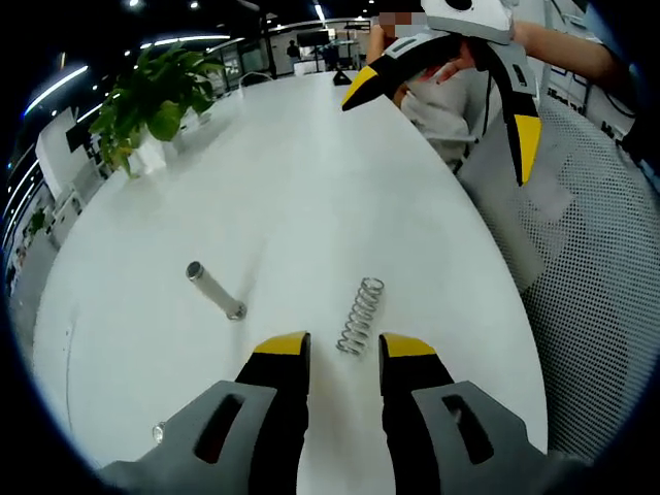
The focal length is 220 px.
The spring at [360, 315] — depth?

Around 13.5 centimetres

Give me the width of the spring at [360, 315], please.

Around 1.7 centimetres

